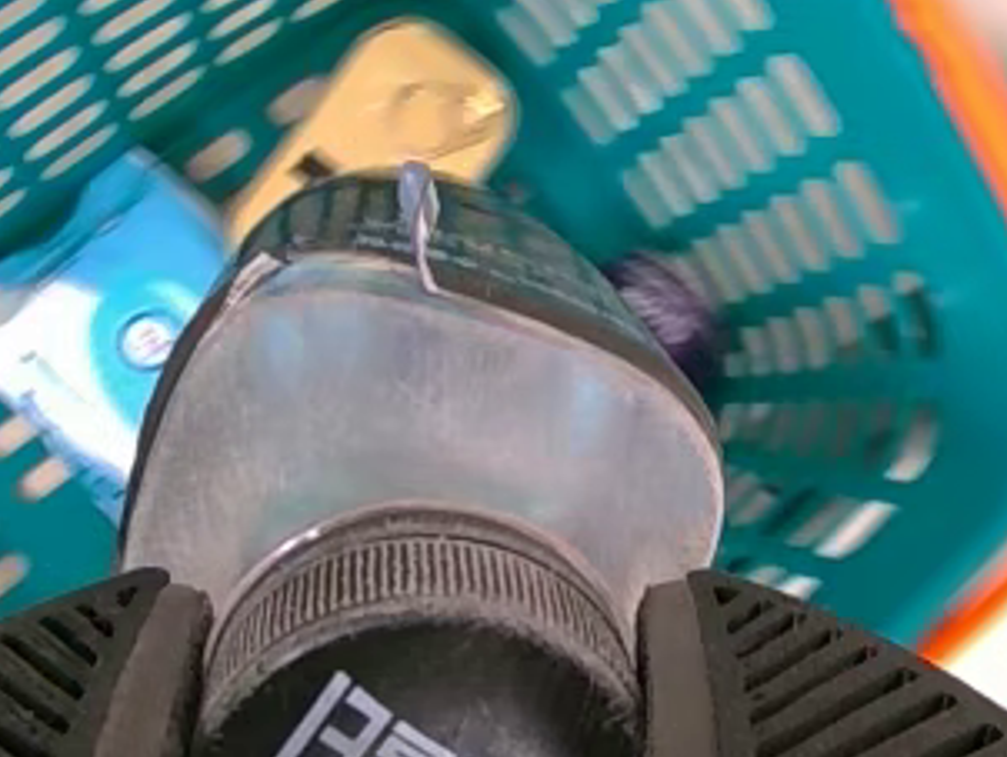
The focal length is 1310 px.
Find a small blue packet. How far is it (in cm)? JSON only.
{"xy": [68, 325], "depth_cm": 39.8}
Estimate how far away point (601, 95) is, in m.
0.43
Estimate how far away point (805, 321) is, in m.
0.41
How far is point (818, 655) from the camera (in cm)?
10.9
